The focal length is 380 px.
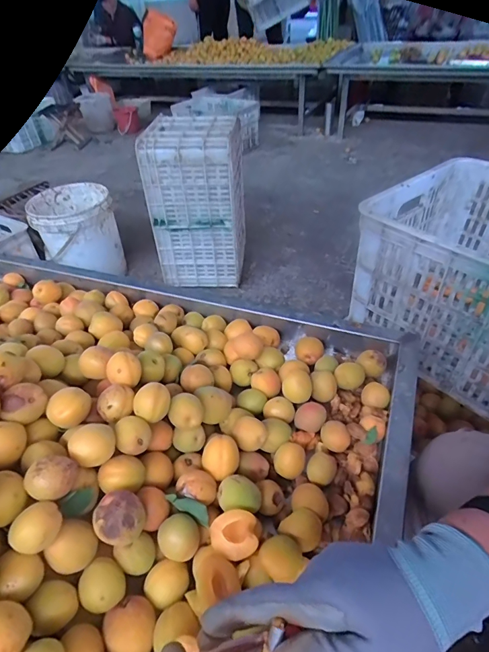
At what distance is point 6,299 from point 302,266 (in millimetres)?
1051

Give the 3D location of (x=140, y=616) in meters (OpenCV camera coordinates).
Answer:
(-0.091, 0.257, 0.331)

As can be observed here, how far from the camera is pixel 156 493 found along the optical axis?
38.7 cm

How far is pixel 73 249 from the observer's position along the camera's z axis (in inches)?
49.96

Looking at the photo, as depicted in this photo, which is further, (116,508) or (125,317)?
(125,317)

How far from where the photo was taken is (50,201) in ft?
4.39

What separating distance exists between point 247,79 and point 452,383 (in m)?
2.13

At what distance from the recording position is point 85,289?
2.422 ft

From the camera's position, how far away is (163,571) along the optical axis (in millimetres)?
361

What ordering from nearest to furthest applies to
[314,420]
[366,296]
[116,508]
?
[116,508] → [314,420] → [366,296]

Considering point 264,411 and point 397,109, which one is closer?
point 264,411

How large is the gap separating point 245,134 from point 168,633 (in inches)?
87.77

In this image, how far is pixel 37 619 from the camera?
0.31 metres

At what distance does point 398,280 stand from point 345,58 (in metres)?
1.61

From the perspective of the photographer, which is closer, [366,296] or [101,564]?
[101,564]

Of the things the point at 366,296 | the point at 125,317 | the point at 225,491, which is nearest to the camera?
the point at 225,491

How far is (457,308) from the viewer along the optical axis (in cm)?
60.0

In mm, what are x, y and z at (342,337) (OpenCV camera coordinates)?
(151, 17, 584)

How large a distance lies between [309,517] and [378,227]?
0.45m

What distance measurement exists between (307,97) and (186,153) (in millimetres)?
1372

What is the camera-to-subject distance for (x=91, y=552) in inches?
13.49

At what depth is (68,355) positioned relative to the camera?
0.51m

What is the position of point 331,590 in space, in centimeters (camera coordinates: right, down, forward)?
(5.3, 15.9, 22.5)
